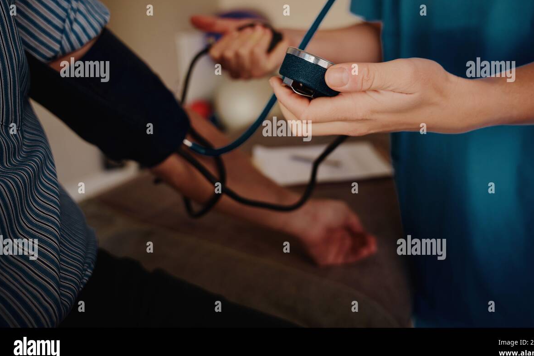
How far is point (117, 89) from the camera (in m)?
0.530
